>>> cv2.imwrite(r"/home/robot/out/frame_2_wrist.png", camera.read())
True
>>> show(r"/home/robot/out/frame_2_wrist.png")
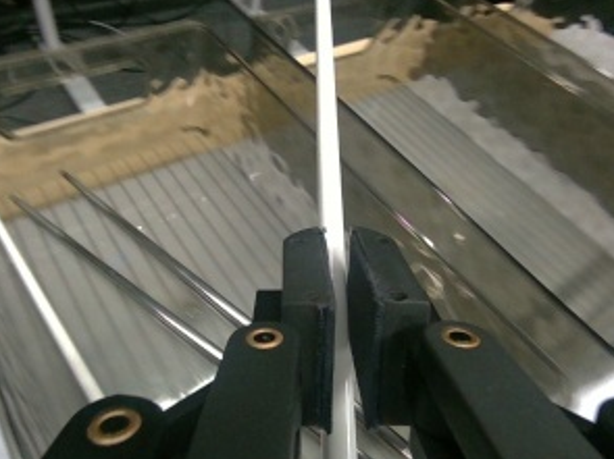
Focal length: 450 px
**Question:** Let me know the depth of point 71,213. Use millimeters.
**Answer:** 254 millimetres

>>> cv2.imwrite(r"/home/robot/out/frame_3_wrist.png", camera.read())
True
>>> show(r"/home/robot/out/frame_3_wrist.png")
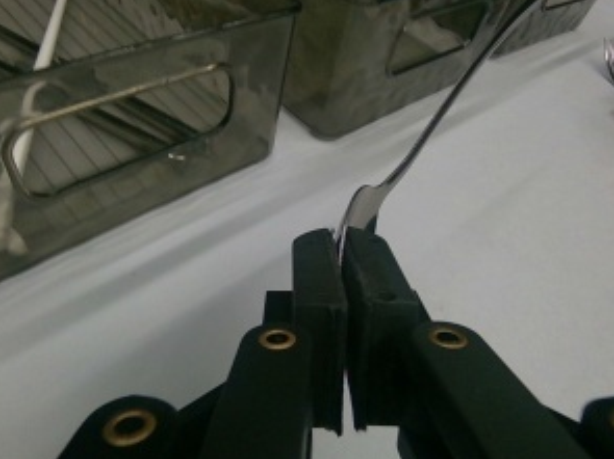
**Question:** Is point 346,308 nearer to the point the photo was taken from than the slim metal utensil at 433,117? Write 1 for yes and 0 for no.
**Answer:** 1

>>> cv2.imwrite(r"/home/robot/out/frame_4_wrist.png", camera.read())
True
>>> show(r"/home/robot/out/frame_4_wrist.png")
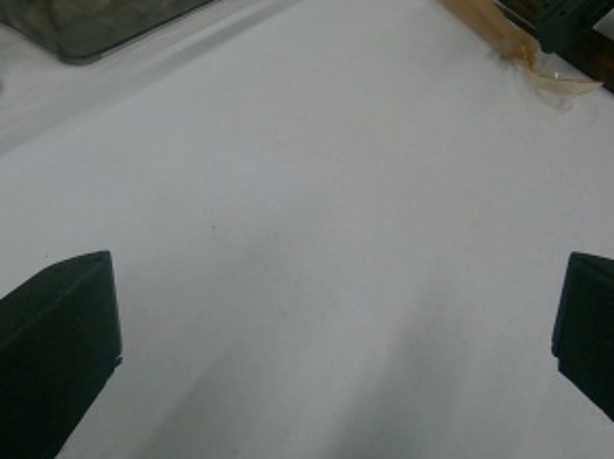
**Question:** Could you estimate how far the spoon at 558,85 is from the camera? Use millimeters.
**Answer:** 251 millimetres

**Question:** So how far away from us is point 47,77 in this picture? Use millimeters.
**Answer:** 192 millimetres

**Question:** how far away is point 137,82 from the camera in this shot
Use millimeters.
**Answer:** 201 millimetres

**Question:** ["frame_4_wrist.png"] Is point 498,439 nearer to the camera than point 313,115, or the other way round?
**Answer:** point 498,439

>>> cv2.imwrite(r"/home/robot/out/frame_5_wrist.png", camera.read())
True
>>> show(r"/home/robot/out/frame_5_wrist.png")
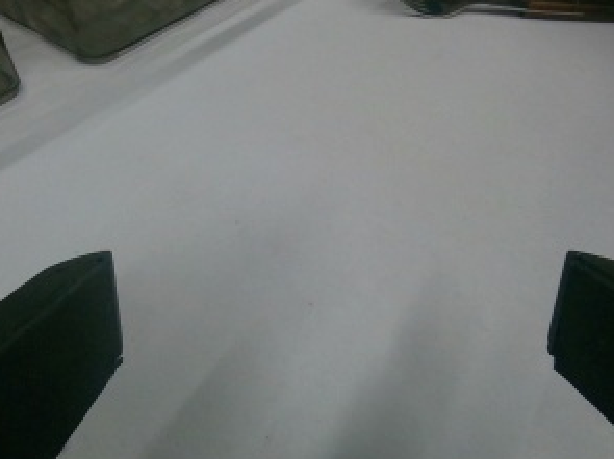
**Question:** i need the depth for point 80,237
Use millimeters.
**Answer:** 148 millimetres

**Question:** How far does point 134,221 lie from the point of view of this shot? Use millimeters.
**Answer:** 155 millimetres

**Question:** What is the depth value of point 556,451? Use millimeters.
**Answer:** 128 millimetres

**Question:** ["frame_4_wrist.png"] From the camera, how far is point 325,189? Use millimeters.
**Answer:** 178 millimetres

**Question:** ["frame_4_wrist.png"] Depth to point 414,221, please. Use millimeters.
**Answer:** 176 millimetres

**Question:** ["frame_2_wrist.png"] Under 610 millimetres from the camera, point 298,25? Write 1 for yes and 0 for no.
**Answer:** 1

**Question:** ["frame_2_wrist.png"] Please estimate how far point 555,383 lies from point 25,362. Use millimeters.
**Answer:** 234 millimetres

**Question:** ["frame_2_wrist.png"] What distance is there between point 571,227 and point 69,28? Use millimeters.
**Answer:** 1678 millimetres

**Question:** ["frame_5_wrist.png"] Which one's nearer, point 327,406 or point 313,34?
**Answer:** point 327,406

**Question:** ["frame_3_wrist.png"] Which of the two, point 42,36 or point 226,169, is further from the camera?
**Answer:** point 42,36

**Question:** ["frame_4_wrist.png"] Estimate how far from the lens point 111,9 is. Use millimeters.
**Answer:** 197 millimetres

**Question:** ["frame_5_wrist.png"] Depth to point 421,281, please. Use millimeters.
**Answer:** 158 millimetres

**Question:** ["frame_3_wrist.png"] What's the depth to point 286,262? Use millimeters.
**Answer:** 195 millimetres

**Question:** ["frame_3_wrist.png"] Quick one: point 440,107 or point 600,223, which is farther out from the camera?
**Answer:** point 440,107

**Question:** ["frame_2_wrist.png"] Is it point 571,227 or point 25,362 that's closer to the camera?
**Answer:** point 25,362

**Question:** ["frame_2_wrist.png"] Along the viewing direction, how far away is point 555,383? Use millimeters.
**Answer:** 194 millimetres

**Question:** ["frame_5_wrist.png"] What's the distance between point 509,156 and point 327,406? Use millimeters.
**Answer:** 144 millimetres

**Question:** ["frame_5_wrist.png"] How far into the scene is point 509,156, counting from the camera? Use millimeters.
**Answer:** 208 millimetres

